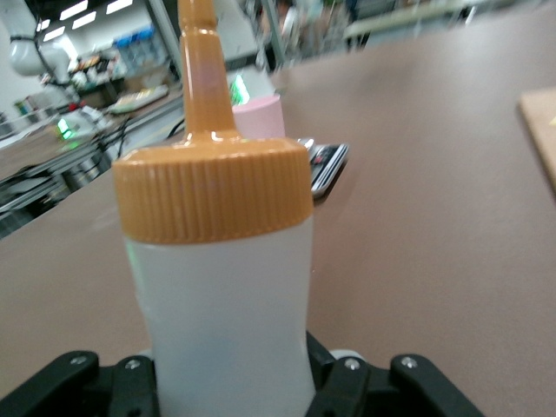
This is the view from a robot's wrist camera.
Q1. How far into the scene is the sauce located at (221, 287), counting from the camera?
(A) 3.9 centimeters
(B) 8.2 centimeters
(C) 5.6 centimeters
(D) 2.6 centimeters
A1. (B)

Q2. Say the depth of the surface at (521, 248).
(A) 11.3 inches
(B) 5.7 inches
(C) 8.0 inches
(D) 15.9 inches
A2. (A)

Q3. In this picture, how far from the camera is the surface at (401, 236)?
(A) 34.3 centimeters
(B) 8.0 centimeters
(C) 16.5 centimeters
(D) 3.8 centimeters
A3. (A)

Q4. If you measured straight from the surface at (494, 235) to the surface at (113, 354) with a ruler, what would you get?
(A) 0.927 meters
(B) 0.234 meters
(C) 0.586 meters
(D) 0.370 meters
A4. (D)

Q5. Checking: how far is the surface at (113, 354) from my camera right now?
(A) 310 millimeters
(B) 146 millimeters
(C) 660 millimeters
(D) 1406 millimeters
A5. (A)

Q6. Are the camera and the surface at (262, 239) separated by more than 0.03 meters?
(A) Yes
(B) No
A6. (A)

